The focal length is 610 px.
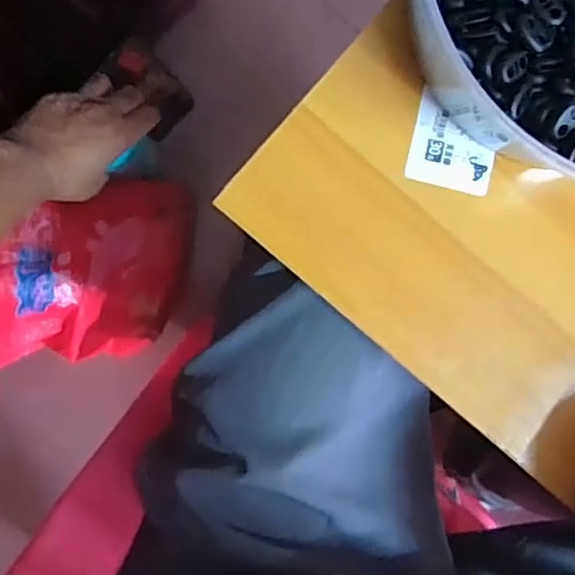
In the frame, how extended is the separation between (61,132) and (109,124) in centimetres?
3.8

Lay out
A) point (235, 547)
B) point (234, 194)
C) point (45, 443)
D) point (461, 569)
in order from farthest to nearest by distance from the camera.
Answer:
point (45, 443)
point (461, 569)
point (235, 547)
point (234, 194)

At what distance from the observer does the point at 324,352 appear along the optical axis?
0.372 metres

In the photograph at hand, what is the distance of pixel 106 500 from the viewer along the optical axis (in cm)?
39.0

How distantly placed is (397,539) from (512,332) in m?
0.175

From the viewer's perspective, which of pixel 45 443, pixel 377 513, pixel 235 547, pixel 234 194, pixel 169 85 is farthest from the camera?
pixel 45 443

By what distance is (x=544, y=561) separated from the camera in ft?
1.569

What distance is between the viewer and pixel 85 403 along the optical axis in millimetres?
921

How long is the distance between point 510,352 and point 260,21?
25.39 inches

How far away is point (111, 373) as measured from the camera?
931 mm

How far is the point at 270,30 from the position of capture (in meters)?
0.827

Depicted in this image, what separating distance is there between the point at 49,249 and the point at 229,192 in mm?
383

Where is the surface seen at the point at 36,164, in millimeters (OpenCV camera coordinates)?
(-193, -98, 479)

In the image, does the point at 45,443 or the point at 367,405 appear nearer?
the point at 367,405

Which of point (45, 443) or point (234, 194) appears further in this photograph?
point (45, 443)

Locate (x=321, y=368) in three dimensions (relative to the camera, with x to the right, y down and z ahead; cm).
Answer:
(2.1, 4.6, 37.5)

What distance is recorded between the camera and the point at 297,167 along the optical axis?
33.4cm

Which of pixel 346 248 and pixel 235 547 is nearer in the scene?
pixel 346 248

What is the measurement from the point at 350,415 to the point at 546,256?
0.154 meters

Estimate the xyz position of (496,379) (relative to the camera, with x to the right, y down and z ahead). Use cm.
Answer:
(12.1, 5.1, 35.4)

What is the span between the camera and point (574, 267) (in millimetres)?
352

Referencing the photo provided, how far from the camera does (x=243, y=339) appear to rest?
388 millimetres

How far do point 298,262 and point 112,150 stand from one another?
0.262 m
